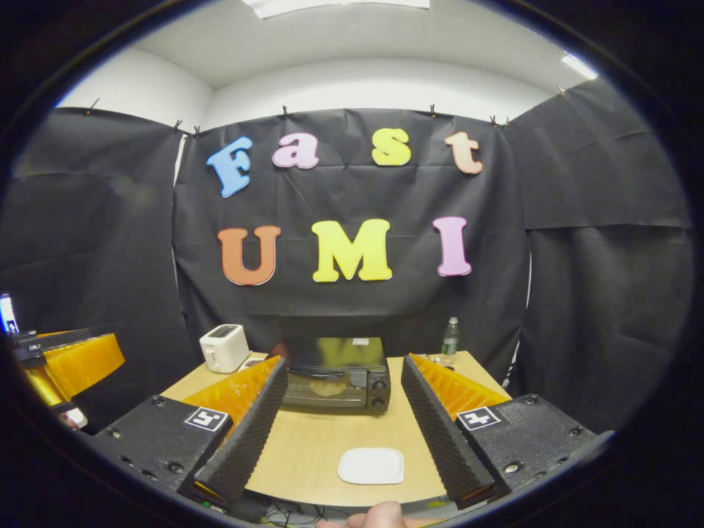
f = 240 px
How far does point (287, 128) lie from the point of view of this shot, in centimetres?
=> 103.5 cm
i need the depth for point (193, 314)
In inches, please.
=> 37.1 in
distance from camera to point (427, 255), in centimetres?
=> 106.1 cm
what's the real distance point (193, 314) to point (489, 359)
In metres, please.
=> 1.567 m
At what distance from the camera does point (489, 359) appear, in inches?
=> 40.7 in
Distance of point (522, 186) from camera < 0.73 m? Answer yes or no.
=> No
